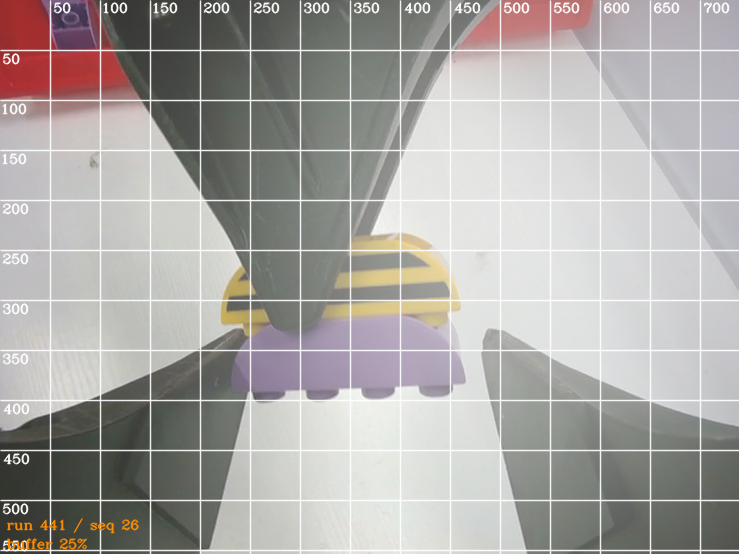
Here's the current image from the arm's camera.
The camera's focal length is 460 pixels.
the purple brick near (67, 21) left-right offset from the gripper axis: Left: 10 in.
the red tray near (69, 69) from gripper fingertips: 15 in.
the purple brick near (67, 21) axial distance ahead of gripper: 13 in.
